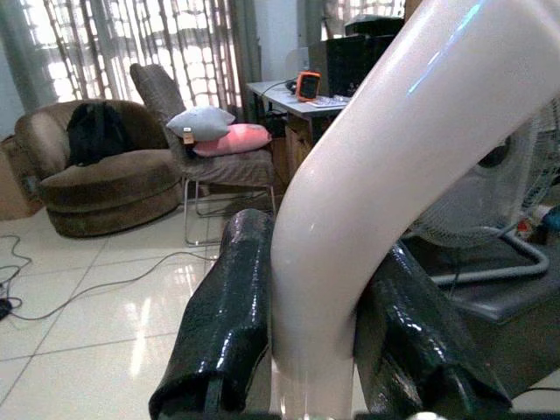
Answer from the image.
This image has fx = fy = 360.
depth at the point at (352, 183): 6.1 cm
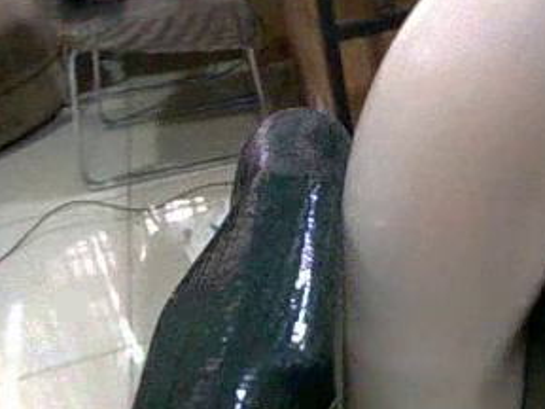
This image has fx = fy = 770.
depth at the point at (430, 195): 6.4 cm
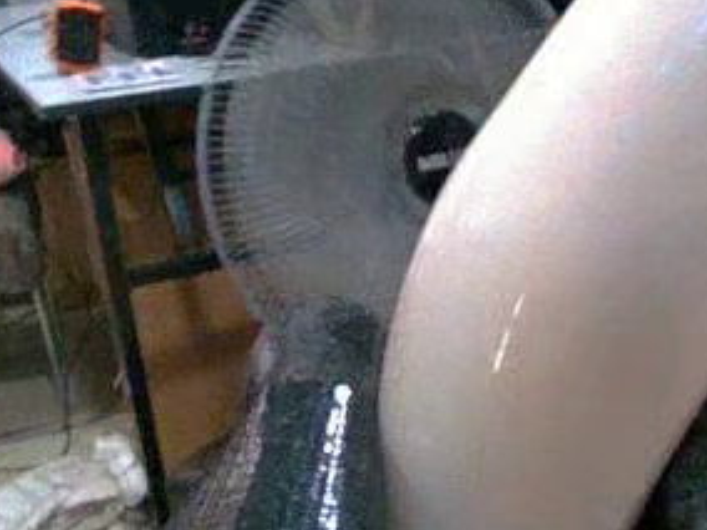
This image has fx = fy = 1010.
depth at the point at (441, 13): 92.8 cm
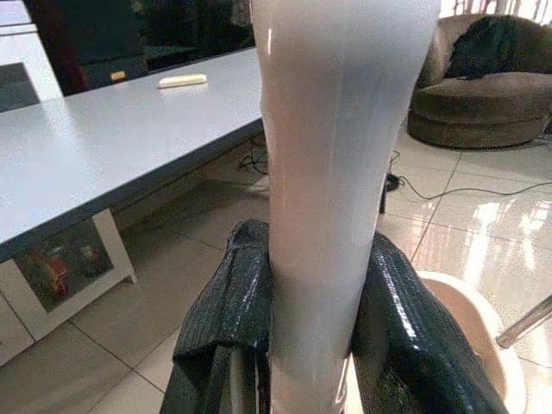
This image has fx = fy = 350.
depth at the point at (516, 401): 41.1 cm
